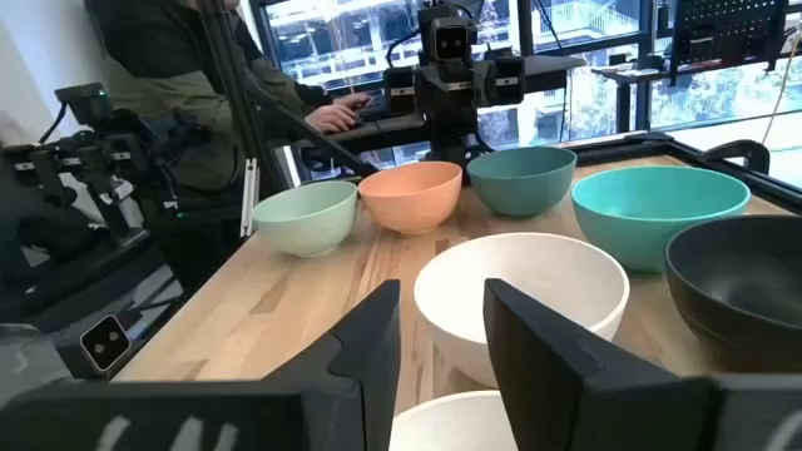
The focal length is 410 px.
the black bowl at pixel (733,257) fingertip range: 0.32 meters
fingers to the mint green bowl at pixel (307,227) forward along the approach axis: 0.38 meters
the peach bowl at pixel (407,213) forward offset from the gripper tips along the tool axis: 0.41 meters
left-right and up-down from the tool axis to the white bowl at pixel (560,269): 0.12 meters to the right, 0.10 meters down
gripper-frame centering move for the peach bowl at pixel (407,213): 0.01 meters to the left, 0.11 meters down
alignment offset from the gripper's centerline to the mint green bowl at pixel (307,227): 0.14 meters to the left, 0.12 meters down
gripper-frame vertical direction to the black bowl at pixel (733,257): down
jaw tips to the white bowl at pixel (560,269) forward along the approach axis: 0.21 meters
